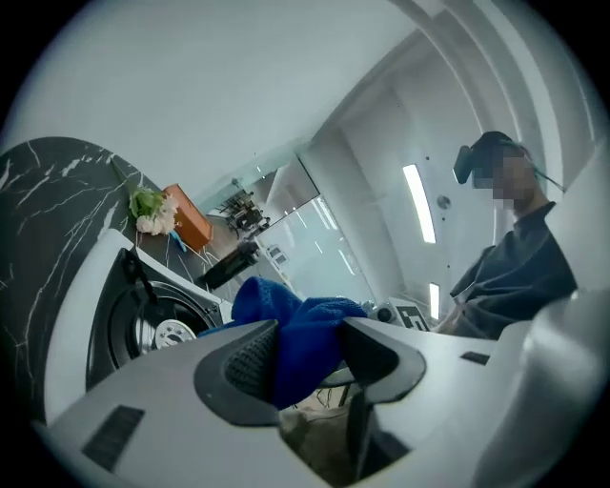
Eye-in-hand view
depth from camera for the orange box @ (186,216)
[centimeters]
40.6 centimeters

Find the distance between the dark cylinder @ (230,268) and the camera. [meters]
0.441 meters

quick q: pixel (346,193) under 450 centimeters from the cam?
yes

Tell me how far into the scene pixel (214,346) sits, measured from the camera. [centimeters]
5.9 centimeters

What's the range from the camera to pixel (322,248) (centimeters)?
313.0 centimeters

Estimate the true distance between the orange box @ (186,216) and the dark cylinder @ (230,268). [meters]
0.241 meters

